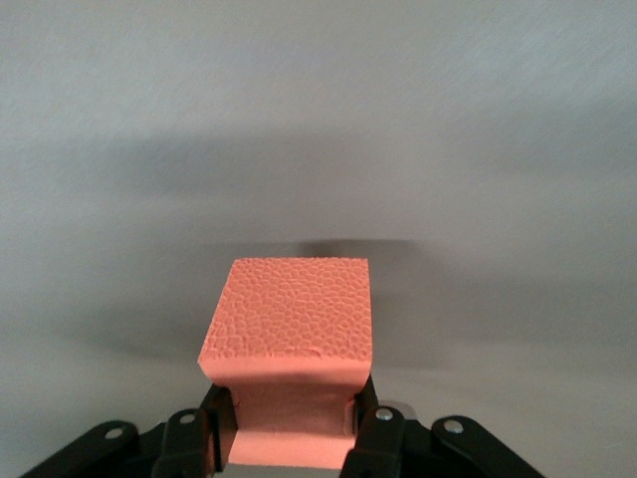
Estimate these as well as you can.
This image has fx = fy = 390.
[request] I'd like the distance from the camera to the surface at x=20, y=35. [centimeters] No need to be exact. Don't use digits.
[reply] Nineteen centimetres
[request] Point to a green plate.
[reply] Green plate not found
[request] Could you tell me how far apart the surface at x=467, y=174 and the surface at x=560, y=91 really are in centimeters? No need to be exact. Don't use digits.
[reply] Five centimetres
